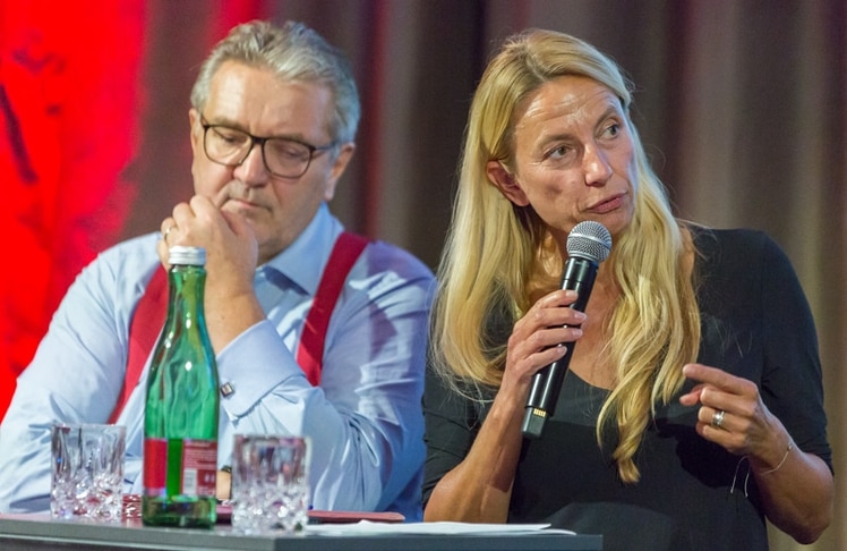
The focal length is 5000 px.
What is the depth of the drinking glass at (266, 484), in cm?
412.9
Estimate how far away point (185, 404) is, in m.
4.203
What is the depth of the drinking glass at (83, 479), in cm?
430.6
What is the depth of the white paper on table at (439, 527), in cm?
419.5
